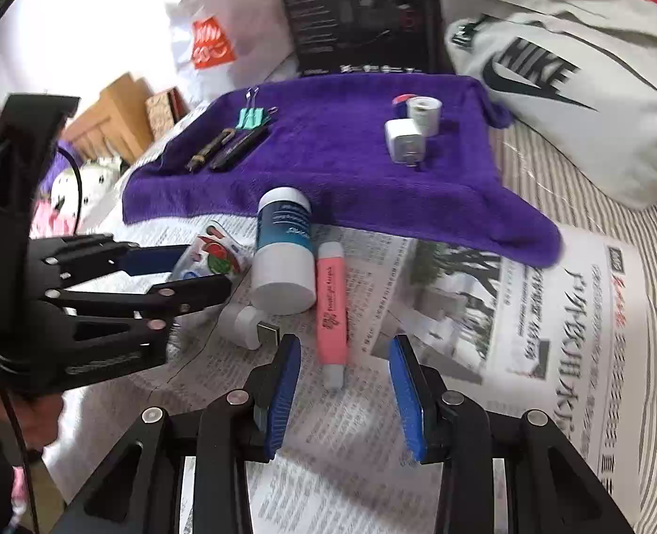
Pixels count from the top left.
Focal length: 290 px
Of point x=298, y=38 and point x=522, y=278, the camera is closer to point x=522, y=278.
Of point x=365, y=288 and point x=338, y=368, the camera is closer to point x=338, y=368.
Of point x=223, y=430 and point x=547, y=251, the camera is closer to point x=223, y=430.
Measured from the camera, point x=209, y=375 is 15.2 cm away.
